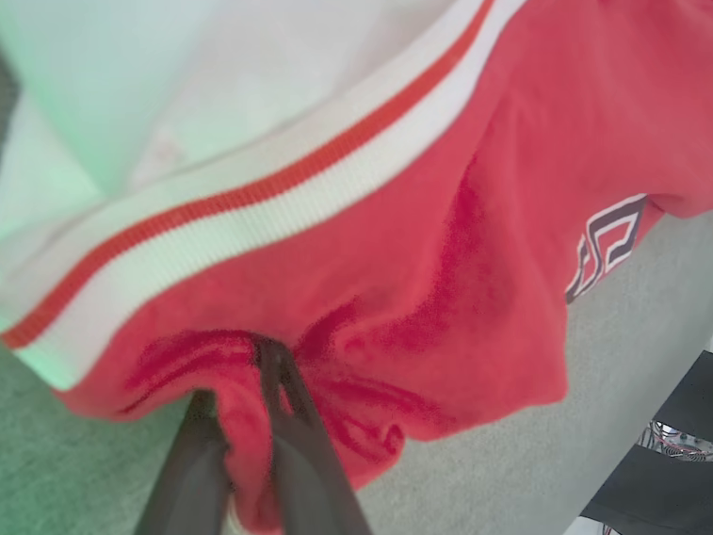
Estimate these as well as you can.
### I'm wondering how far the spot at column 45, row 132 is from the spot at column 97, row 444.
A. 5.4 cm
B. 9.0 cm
A

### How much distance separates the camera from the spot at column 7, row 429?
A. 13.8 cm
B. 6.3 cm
B

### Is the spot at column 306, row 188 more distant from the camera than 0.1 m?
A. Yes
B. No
B

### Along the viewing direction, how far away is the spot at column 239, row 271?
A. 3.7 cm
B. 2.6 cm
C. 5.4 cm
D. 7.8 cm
D

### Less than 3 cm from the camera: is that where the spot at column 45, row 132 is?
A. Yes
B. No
B

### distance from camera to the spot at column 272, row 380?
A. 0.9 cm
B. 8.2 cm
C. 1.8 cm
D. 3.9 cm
B

